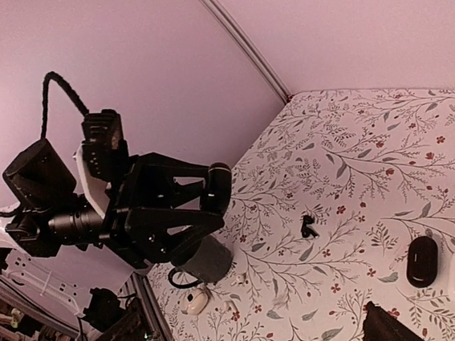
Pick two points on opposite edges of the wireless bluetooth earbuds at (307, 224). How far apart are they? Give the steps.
Real span ~ 3.7 cm
Endpoints: (305, 215), (310, 236)
Apparent span = sqrt((310 - 305)**2 + (236 - 215)**2) = 22 px
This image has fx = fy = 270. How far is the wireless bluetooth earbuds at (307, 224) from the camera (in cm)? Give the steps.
Distance from the camera = focal length * real span / apparent span = 270 * 3.7 / 22 = 45.4 cm
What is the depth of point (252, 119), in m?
0.84
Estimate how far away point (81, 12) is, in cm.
50.5
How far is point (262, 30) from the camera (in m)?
0.67
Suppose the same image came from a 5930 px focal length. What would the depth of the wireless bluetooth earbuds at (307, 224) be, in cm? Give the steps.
Distance from the camera = focal length * real span / apparent span = 5930 * 3.7 / 22 = 997.3 cm
